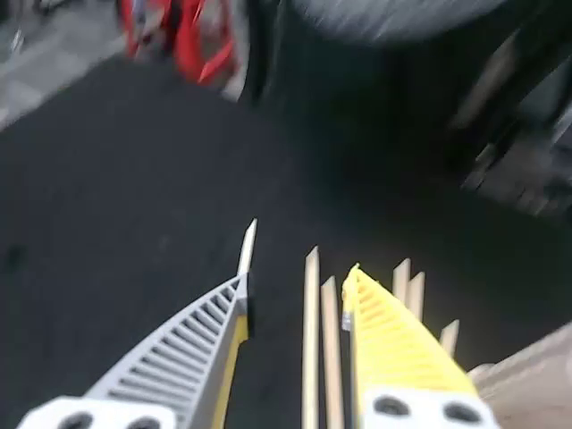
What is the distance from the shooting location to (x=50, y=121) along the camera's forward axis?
16.80 inches

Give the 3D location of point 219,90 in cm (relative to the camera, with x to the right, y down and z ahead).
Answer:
(-6.7, -13.9, 47.5)

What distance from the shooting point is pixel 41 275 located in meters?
0.334

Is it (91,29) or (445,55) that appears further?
(91,29)

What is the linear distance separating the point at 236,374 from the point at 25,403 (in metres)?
0.147

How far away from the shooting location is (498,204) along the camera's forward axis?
40.7 centimetres

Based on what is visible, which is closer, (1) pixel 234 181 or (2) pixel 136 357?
(2) pixel 136 357

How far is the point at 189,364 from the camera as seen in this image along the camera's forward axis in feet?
0.293

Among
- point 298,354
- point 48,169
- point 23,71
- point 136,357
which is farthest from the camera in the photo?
point 23,71

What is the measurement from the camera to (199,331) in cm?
10.1

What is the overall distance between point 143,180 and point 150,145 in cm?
4.7

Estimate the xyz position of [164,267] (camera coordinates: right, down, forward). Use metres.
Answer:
(-0.095, 0.050, 0.346)

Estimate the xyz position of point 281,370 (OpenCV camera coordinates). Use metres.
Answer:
(0.003, 0.121, 0.305)

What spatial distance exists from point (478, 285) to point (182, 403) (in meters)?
0.339

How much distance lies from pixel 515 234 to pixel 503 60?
0.244 m

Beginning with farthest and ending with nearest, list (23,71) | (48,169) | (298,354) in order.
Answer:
1. (23,71)
2. (48,169)
3. (298,354)

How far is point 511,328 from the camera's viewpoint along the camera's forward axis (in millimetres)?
335

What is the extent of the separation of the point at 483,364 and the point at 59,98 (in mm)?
484

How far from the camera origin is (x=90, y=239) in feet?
1.166

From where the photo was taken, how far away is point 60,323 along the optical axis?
0.314 m

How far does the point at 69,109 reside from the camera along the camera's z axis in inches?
17.24

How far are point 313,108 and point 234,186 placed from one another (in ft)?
0.489

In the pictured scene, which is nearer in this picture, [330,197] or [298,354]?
[298,354]
